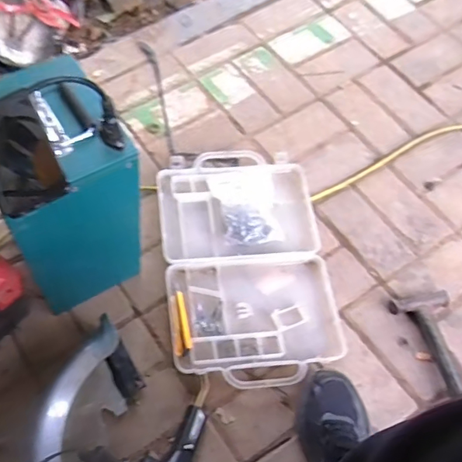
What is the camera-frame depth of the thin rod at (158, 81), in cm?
99.9
